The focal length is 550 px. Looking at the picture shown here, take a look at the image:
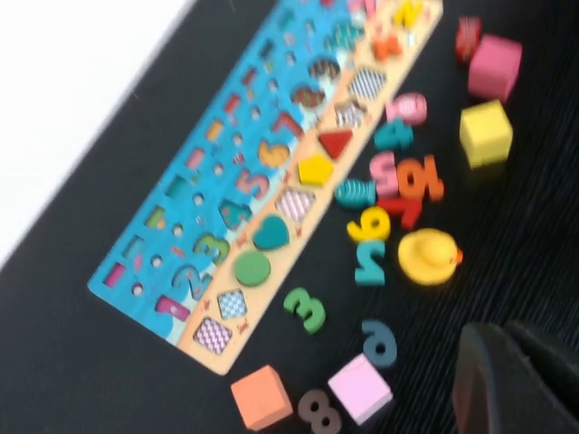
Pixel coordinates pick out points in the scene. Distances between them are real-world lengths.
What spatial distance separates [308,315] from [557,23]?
39.7cm

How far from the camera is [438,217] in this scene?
510 mm

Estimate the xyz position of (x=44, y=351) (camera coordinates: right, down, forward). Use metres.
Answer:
(-0.243, 0.128, 0.546)

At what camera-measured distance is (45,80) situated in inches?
23.08

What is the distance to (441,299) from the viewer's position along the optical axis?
1.562 feet

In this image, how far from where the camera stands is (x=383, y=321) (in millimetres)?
479

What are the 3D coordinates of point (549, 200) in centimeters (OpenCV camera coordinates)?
(23.0, -1.9, 49.5)

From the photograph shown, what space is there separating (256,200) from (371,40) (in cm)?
22.8

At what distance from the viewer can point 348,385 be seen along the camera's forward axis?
43.6 cm

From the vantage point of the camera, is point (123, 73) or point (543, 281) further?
point (123, 73)

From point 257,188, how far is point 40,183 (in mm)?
251

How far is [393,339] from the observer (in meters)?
0.47

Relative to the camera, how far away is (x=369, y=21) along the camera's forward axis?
0.63 m

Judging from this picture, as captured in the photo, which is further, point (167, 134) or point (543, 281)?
point (167, 134)

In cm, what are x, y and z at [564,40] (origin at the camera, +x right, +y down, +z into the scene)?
(27.8, -18.5, 56.4)

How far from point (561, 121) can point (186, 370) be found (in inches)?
16.54

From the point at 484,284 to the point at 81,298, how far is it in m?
0.39

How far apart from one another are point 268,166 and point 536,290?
0.28 m

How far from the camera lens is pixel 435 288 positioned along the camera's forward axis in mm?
481

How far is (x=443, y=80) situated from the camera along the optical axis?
57.5 cm
